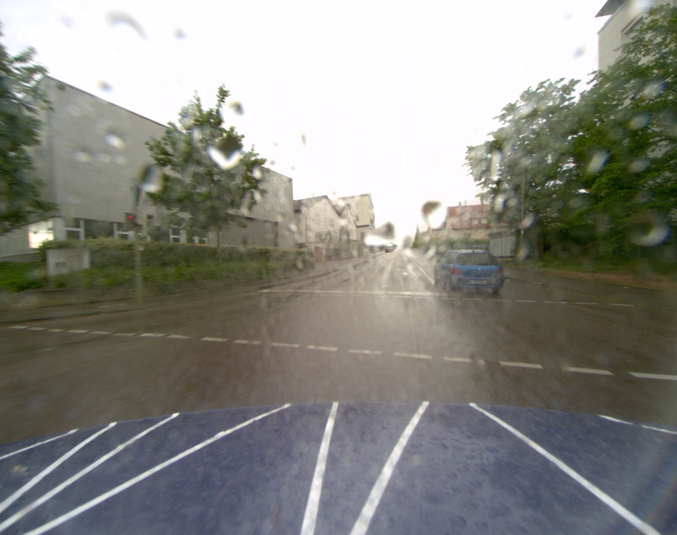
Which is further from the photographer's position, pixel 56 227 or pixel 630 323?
pixel 56 227

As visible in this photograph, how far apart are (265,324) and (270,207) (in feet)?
87.6

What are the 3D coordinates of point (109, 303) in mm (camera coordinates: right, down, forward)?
(-8083, 1257, 9306)

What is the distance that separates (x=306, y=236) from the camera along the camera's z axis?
4165 centimetres

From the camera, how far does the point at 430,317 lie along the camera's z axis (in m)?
6.60

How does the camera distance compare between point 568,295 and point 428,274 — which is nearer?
point 568,295

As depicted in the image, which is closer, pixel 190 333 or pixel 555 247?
pixel 190 333

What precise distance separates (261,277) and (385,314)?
926cm

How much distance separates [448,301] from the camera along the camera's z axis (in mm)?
8422

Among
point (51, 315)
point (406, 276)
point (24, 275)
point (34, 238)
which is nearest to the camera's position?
point (51, 315)

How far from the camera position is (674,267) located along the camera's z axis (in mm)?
11096

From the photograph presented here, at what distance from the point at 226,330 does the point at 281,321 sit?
1.28 metres

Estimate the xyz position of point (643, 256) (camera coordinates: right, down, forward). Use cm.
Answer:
(1624, -59, 1437)

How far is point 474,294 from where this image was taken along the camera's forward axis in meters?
7.72

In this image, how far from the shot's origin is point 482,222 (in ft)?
173

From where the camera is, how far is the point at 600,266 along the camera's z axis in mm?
12686

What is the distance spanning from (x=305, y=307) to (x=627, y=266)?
15.1m

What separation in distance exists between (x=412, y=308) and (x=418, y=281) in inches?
216

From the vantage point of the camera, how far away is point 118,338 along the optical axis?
571cm

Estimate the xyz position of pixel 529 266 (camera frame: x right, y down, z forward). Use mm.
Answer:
(10485, -34, 14719)

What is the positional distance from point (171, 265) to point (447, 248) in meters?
32.8

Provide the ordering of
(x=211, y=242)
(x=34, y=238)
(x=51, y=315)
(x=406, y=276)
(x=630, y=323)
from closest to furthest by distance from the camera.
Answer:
(x=630, y=323)
(x=51, y=315)
(x=406, y=276)
(x=34, y=238)
(x=211, y=242)

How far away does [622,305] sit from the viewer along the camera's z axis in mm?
7311
